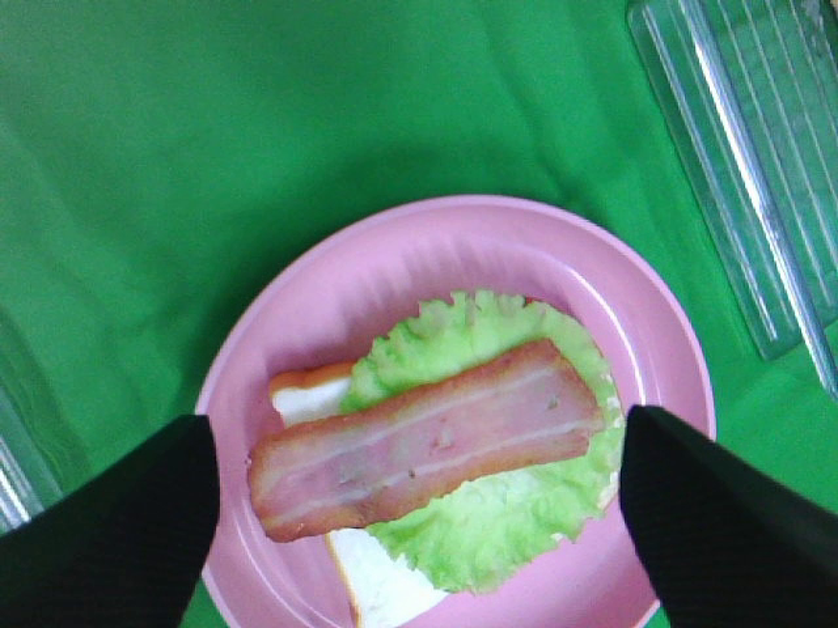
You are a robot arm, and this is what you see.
Q: What is the depth gap between the gripper fingertips and the lettuce seen at <478, 533>, along the approach direction only (inches)?
A: 4.1in
Q: How far do I shift left or right to line up with the lettuce seen at <478, 533> (inches)?
A: 1.0in to the right
Q: Looking at the image, does the plate seen at <364, 278> sit to the right of the end effector?
A: no
